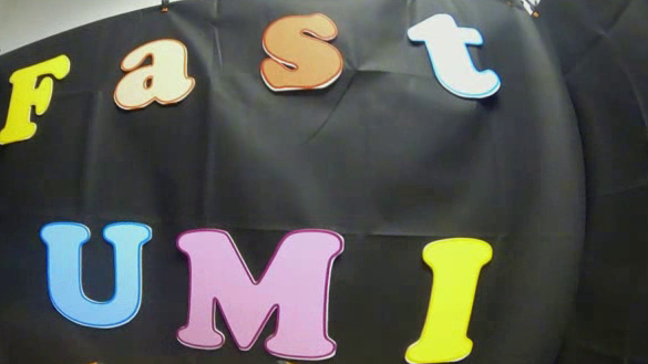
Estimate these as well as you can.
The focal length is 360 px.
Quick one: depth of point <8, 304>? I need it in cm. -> approx. 58.8 centimetres
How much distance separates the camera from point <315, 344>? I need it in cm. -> approx. 63.5 centimetres
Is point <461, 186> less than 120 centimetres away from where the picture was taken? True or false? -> true
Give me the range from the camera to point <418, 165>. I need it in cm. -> approx. 70.7 centimetres
